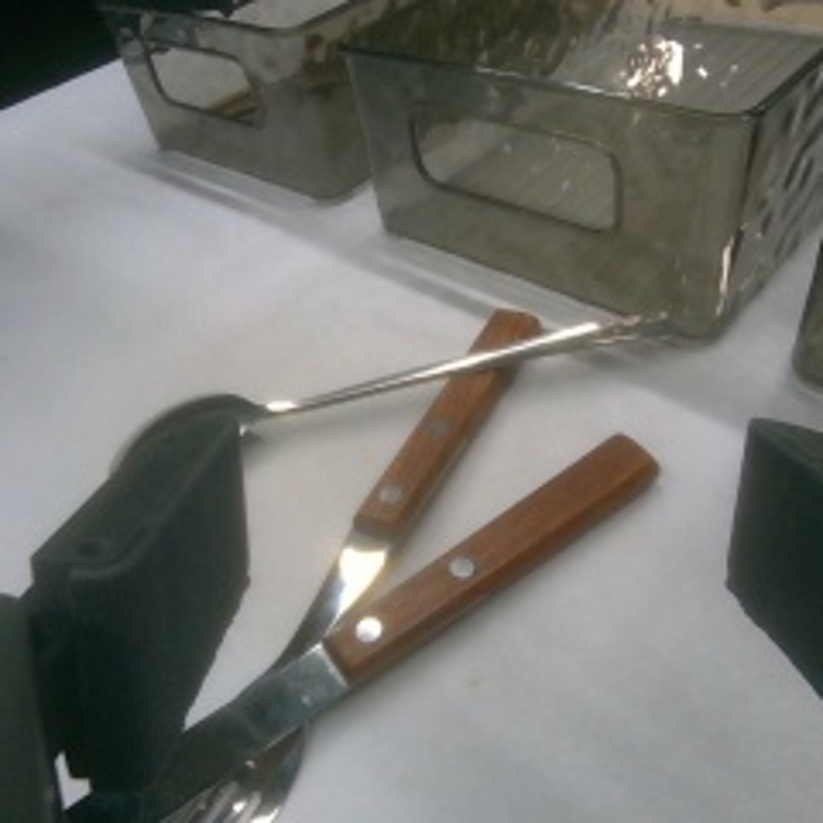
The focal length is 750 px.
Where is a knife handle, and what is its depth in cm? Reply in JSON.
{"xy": [389, 625], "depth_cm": 17.2}
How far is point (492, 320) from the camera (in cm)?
25.0
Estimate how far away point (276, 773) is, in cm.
16.2
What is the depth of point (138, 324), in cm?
29.7
